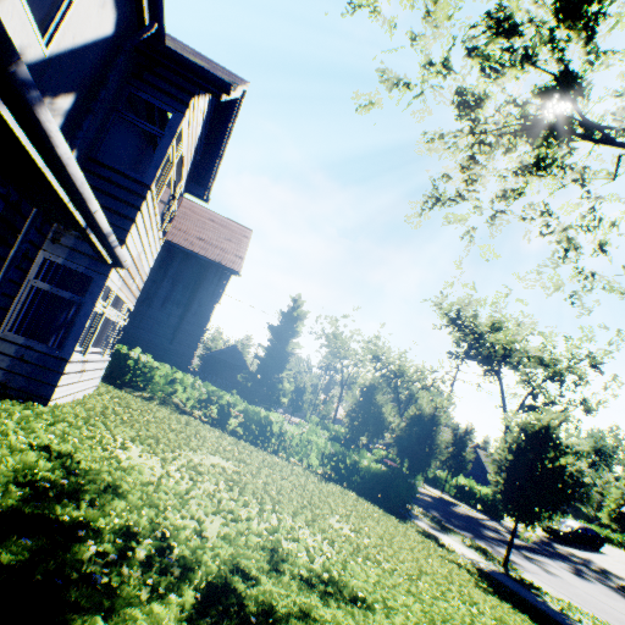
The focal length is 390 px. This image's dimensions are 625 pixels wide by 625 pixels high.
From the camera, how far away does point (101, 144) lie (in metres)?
7.35

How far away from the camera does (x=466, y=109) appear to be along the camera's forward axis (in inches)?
452

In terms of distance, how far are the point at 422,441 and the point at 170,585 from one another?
66.3 ft

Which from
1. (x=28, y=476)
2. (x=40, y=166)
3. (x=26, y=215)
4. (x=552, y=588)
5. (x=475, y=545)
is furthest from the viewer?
(x=475, y=545)

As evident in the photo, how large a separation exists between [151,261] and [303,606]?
937cm

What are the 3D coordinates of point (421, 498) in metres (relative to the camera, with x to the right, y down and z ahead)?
(7.62, 13.12, 26.54)

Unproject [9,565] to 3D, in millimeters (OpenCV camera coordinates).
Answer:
(-2035, 1705, 2456)

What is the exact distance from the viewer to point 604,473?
74692 millimetres

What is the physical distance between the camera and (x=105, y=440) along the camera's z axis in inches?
255

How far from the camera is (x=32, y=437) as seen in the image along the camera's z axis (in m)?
4.92

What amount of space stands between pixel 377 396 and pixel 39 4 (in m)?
26.3

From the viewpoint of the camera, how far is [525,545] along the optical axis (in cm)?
2279

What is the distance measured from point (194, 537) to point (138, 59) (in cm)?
835

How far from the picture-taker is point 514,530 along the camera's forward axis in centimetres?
1473

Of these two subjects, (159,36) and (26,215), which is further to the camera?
(159,36)

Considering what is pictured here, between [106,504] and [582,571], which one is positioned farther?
[582,571]

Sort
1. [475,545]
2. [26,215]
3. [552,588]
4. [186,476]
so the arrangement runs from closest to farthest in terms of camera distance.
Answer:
[26,215], [186,476], [552,588], [475,545]

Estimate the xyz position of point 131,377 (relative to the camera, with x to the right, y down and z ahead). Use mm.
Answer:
(-7067, 2603, 14912)

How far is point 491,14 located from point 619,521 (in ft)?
252

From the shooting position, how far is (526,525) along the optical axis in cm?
1517

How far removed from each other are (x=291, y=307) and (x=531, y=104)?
109ft

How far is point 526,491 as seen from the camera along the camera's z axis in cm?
1462

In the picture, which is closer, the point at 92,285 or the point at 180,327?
the point at 92,285
